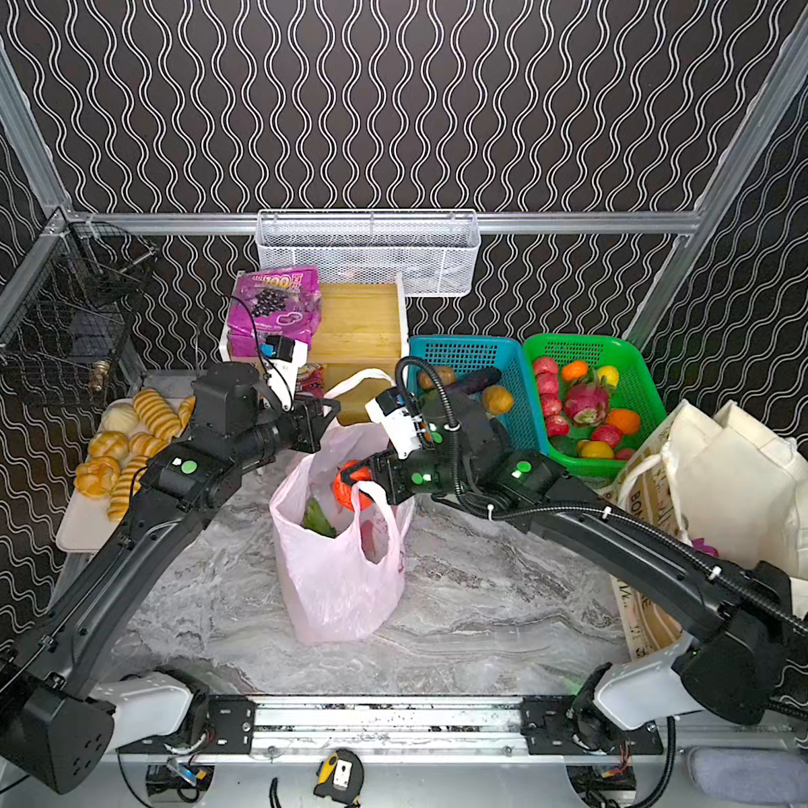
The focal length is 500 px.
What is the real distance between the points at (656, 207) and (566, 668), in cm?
84.7
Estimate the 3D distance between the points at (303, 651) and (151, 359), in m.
0.791
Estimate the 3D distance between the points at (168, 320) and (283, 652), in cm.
76.2
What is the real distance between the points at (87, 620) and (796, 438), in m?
0.944
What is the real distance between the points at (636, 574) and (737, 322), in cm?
64.5
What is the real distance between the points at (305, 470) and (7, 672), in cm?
42.6
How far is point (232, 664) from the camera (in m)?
0.818
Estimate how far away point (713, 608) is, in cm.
42.7
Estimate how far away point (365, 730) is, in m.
0.766
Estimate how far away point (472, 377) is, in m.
1.196
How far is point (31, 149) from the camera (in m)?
0.832
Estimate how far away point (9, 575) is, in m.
0.815
